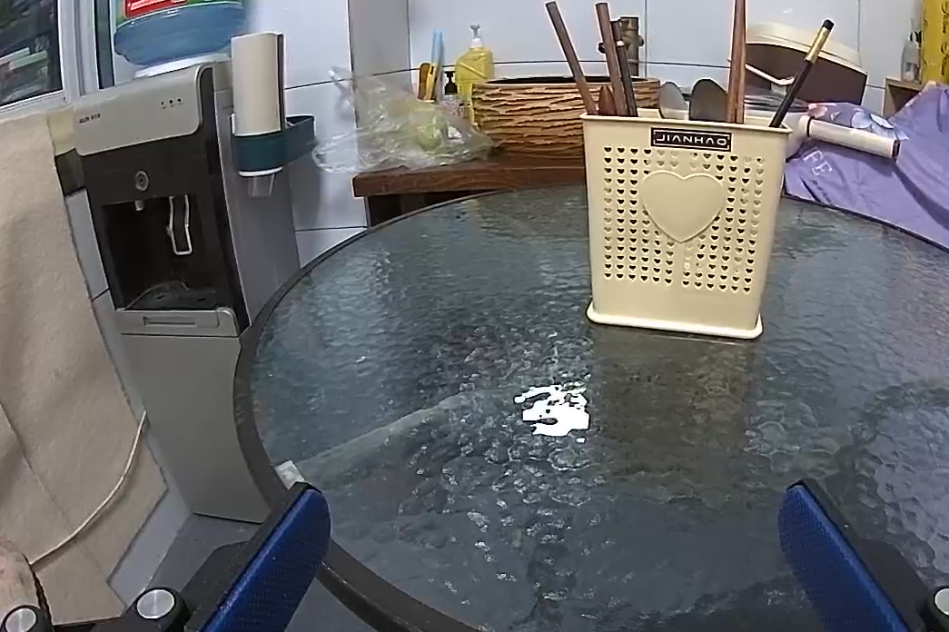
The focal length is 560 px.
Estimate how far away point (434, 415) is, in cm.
32.6
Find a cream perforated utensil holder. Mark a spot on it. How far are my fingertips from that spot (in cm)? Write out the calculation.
Where the fingertips would meet: pixel (550, 470), depth ≈ 13.1 cm
Cream perforated utensil holder: pixel (680, 198), depth ≈ 36.2 cm
Ahead = object depth - fingertip depth = 36.2 - 13.1 = 23.1 cm
Right of the fingertips ≈ 8.6 cm
Down from the fingertips ≈ -11.9 cm
Total distance = √(ahead² + right² + down²) = √(23.1² + 8.6² + (-11.9)²) = 27.4 cm
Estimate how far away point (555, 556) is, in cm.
23.2
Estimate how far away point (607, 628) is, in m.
0.20
